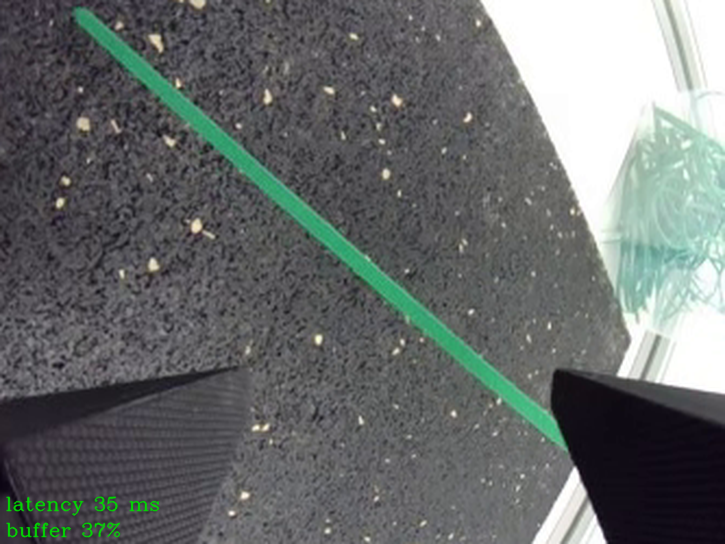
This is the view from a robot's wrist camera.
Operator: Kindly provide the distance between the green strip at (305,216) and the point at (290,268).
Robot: Close to 0.023 m.
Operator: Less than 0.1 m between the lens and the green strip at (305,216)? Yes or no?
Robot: No
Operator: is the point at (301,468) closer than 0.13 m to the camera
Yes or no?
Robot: No
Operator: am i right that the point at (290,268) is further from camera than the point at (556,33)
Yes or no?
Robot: No
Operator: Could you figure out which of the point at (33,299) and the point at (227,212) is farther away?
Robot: The point at (227,212) lies farther out.
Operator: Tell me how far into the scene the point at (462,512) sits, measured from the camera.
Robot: The depth is 0.322 m.
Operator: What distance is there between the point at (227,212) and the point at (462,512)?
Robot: Roughly 0.269 m.
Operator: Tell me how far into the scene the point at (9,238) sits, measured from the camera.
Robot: 0.134 m.
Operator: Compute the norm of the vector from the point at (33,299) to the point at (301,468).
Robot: My estimate is 0.145 m.
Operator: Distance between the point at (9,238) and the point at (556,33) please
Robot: Looks like 0.370 m.
